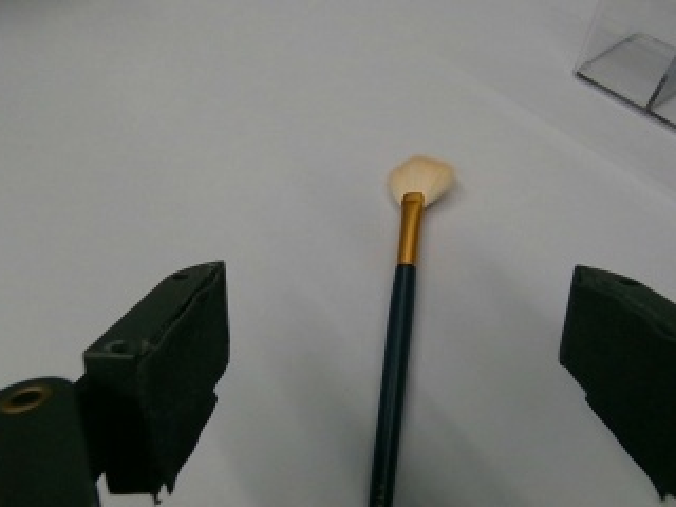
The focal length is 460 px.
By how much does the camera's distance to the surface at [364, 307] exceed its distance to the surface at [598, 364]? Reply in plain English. Estimated 2.9 in.
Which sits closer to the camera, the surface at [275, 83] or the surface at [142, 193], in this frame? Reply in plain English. I'd say the surface at [142, 193].
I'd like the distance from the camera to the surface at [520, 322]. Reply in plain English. 5.9 in.
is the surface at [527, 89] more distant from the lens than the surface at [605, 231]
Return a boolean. true
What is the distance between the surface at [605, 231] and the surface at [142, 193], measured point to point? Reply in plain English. Close to 7.4 in.
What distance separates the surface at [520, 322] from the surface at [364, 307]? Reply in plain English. Best guess: 2.1 in.
